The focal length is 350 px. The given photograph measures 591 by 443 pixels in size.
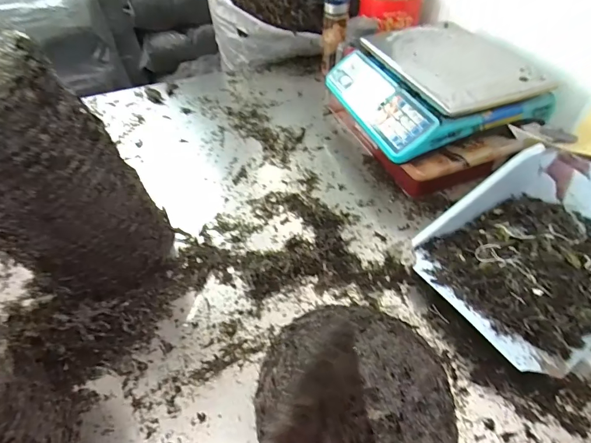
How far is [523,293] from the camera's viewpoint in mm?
462

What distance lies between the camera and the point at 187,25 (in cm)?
157.6

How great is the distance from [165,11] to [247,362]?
152.0cm

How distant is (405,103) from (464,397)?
0.474m

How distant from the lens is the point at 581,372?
44.1 cm

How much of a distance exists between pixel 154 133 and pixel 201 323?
51.7 cm

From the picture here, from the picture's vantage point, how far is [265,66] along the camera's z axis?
103.8cm

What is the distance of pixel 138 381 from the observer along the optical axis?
1.519 ft

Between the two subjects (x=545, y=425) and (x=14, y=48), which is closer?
(x=14, y=48)

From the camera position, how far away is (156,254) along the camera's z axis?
1.860 feet

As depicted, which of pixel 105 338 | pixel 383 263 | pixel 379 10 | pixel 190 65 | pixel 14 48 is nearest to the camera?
pixel 14 48

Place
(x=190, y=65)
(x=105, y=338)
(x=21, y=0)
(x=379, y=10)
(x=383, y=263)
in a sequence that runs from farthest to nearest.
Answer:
(x=190, y=65) → (x=21, y=0) → (x=379, y=10) → (x=383, y=263) → (x=105, y=338)

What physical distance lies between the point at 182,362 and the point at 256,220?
27.1 cm

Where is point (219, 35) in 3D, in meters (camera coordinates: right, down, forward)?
(-0.238, -0.580, 1.109)

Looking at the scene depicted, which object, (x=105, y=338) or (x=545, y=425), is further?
(x=105, y=338)

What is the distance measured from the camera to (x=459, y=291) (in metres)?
0.486

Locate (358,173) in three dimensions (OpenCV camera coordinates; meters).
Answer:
(0.129, -0.099, 0.730)

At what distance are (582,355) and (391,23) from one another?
813mm

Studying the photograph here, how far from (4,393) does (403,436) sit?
383 mm

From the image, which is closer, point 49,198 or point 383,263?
point 49,198

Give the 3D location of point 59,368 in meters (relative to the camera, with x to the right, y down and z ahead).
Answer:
(-0.309, 0.192, 0.465)

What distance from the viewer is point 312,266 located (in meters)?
0.567

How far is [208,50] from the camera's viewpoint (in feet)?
5.470
